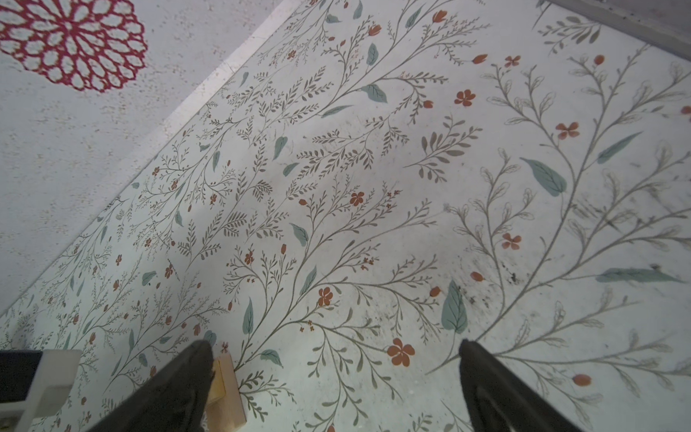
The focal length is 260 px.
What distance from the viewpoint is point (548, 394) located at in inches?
6.21

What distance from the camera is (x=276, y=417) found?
0.728 ft

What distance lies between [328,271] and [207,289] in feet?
0.53

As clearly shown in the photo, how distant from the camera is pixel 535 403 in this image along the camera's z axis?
68 mm

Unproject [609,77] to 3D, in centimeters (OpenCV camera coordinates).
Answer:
(19.0, -9.4, 19.1)

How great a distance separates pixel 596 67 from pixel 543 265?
0.15 m

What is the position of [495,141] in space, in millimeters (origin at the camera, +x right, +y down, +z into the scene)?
(120, -57, 211)

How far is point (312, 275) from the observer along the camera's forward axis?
247mm

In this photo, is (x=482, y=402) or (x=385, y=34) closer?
(x=482, y=402)

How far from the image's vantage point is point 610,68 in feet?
0.63

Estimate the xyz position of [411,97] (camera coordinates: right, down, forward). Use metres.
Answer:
(0.066, -0.111, 0.258)

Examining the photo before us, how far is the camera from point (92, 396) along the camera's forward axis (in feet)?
1.10

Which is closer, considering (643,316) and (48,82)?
(643,316)

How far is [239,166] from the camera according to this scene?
1.127 ft

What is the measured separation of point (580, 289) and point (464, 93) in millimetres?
166

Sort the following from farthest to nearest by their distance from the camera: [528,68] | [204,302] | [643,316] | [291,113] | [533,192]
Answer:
[291,113] → [204,302] → [528,68] → [533,192] → [643,316]

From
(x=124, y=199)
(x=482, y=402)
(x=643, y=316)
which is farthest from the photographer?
(x=124, y=199)

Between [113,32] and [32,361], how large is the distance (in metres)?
0.41

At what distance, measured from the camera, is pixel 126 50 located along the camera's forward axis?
1.222ft

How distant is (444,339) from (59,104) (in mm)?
600

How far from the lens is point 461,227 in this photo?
8.02 inches

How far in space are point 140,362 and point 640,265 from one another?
0.47 metres

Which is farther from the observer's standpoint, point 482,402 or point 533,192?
point 533,192
